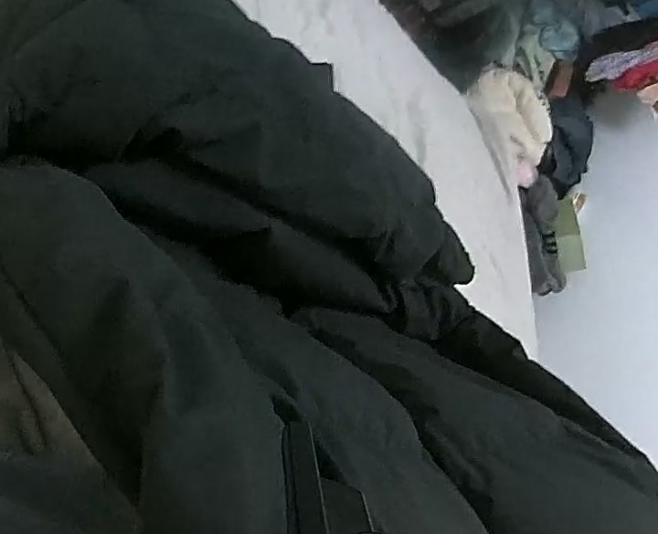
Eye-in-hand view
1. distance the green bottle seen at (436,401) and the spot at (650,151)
no green bottle in view
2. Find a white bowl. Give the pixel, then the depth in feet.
not visible
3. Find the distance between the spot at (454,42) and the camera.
roughly 7.3 feet
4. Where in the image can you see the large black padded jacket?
(205,188)
